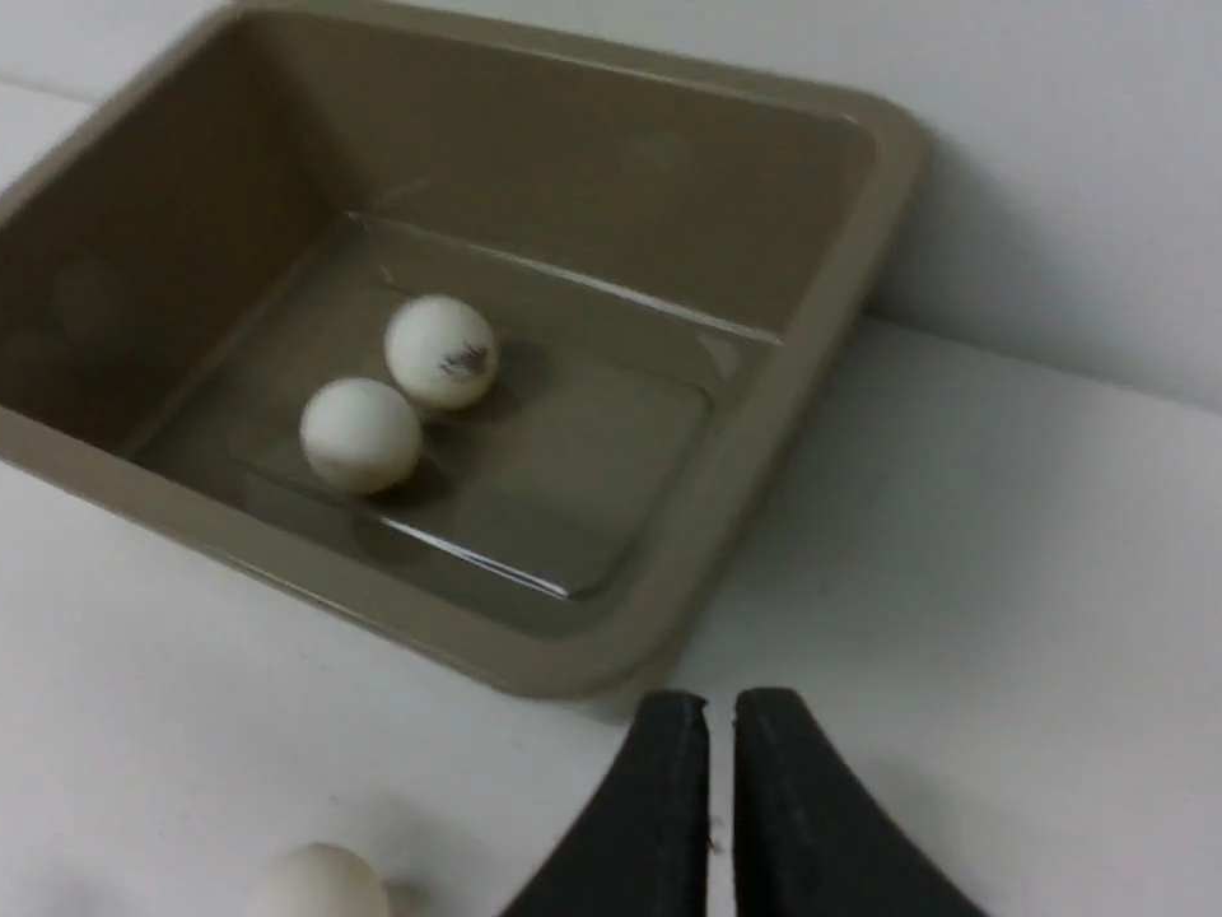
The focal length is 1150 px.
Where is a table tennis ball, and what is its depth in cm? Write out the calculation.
Pixel: (435, 339)
Edges: (441, 296), (441, 409)
Span in pixels = 409 - 296 = 113 px
Physical span ≈ 4.2 cm
Distance = focal length · physical span / span in pixels = 1150 · 4.2 / 113 = 42.7 cm
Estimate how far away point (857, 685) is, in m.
0.357
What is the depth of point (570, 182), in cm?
45.3
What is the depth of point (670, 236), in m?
0.449
